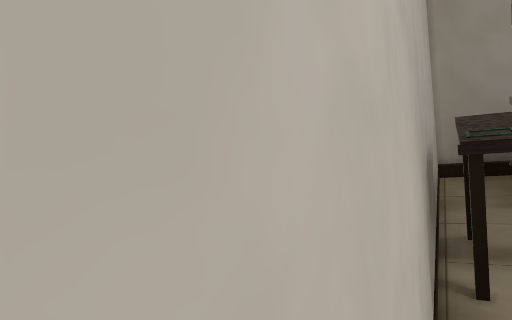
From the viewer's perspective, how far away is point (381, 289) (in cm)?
56.3

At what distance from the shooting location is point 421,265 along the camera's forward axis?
1.253 m

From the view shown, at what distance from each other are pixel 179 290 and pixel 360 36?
0.474 m

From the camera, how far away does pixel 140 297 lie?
13.4cm

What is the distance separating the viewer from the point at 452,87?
3.677 m

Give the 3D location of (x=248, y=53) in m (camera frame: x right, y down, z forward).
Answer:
(-0.004, -0.061, 0.220)

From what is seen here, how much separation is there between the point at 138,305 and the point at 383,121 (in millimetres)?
621

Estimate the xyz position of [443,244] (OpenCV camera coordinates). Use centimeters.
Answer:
(121.6, 54.8, 249.6)

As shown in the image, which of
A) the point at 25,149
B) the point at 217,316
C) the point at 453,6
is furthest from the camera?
the point at 453,6

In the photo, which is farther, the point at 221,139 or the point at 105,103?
the point at 221,139

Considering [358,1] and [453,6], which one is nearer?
[358,1]

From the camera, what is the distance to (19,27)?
0.101 m

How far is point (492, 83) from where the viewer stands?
3533 mm

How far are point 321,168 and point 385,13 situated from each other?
598 mm

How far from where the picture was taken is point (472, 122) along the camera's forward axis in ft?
7.058

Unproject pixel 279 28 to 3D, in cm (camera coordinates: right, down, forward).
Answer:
(1.6, -9.1, 26.5)

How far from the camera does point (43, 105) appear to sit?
0.347 ft

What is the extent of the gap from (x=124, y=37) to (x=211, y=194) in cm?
7.7

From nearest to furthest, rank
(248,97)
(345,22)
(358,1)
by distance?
(248,97) < (345,22) < (358,1)

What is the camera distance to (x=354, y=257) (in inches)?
16.67

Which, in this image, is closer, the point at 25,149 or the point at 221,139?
the point at 25,149

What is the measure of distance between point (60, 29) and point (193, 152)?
72 mm

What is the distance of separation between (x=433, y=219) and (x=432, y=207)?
0.079m
